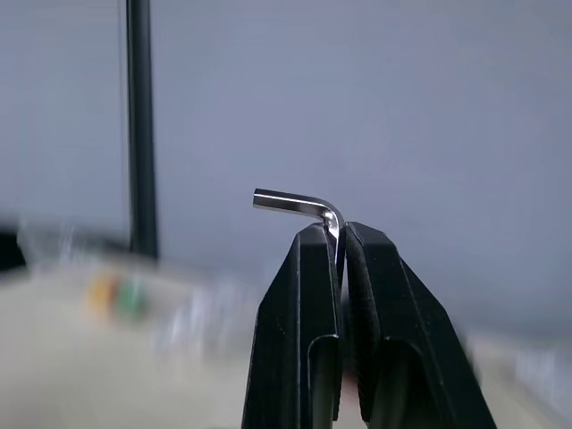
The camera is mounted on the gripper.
farther item, the point at [91, 108] vs the loose hex key at [291, 203] ... the point at [91, 108]
3D dist the point at [165, 231] to the loose hex key at [291, 203] ... 30.1 inches
the point at [170, 334] z-depth ... 17.4 inches
the point at [165, 231] observed depth ... 32.1 inches
